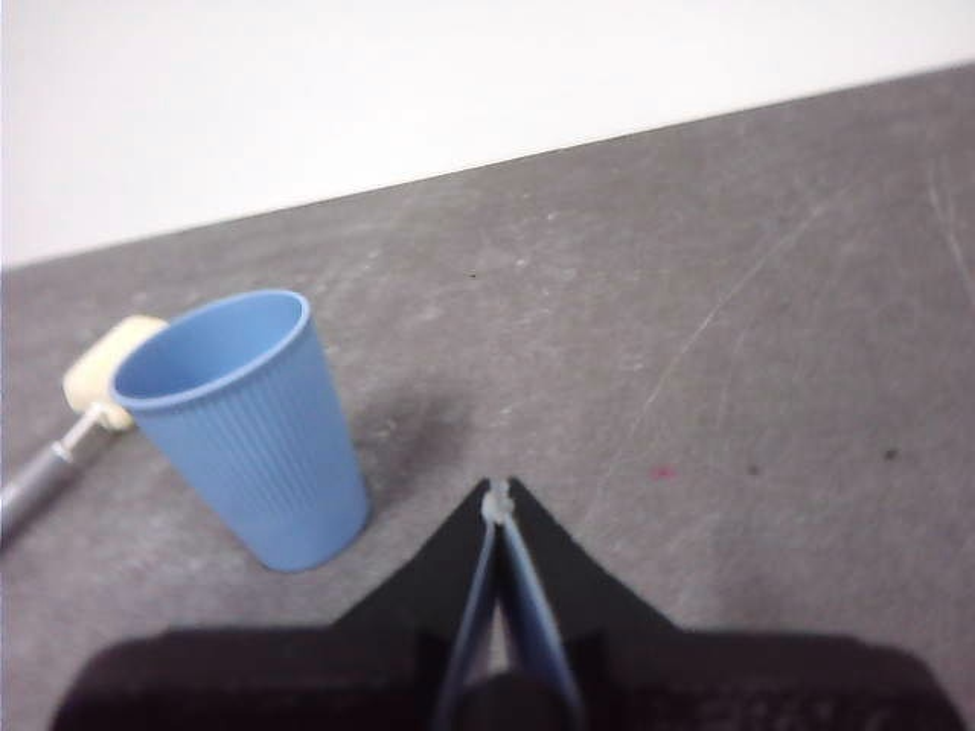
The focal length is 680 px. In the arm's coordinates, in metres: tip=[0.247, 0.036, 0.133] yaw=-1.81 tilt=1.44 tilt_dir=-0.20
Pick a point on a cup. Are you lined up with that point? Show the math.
Cup: at (252, 427)
Where the gripper would land if lowered vertically: below the image
Error right in the image ≈ -0.106 m
Error up in the image ≈ 0.112 m
Image right, in the arm's axes = (cos(yaw), sin(yaw)) = (cos(-1.81), sin(-1.81)) = (-0.237, -0.972)
Image up, in the arm's axes = (-sin(yaw), cos(yaw)) = (0.972, -0.237)
Move = error right · image right + error up · image up = -0.106 · (-0.237, -0.972) + 0.112 · (0.972, -0.237) = (0.134, 0.076) m
Target = tip + move = (0.247, 0.036) + (0.134, 0.076) = (0.381, 0.112) m
Distance to move = √(0.134² + 0.076²) = 0.154 m
Lined up (within 0.02 m)? 0.154 ≥ 0.02, so no
